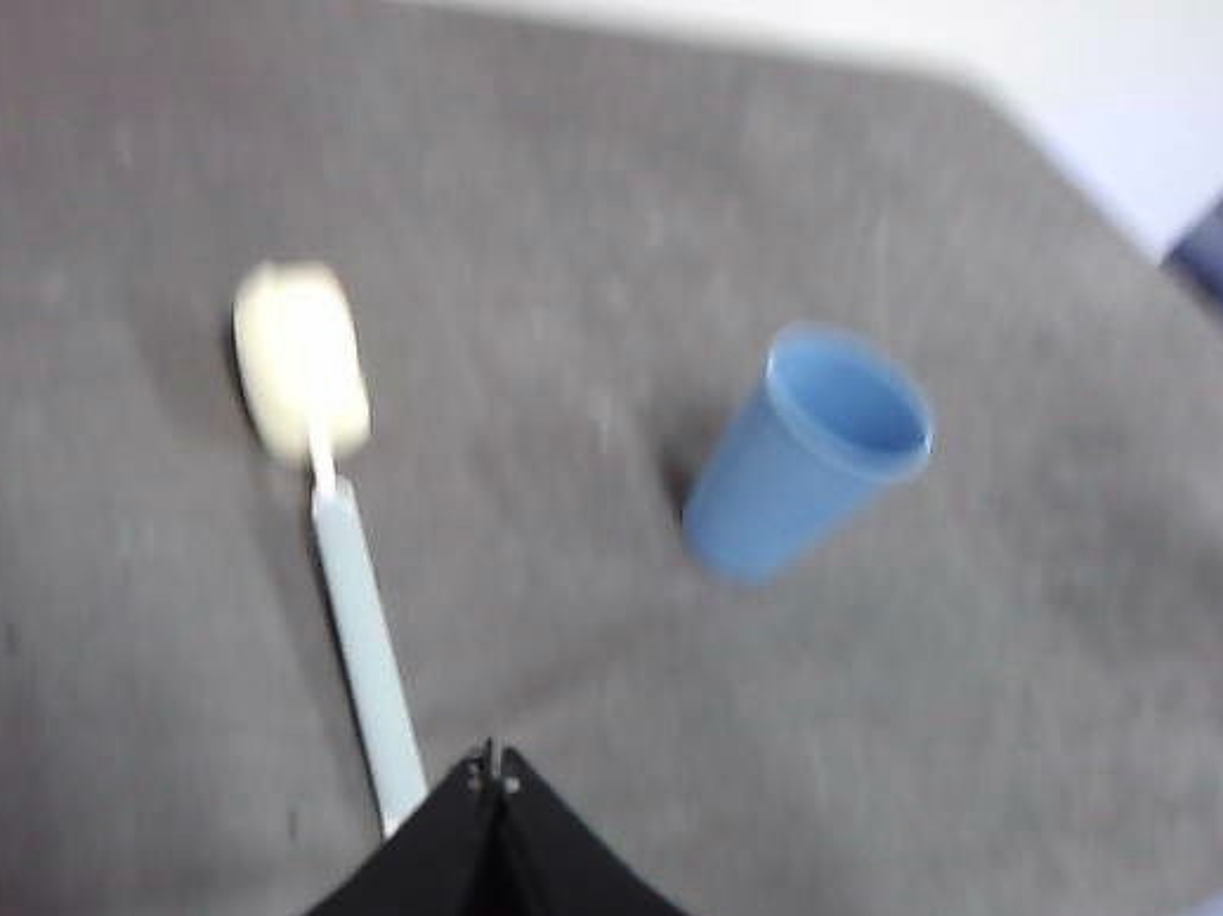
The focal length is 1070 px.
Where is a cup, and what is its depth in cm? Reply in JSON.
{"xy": [806, 456], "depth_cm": 45.8}
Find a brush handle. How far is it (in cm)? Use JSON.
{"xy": [369, 652], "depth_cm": 41.9}
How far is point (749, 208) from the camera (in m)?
0.753
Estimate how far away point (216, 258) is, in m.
0.540
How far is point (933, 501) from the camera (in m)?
0.626
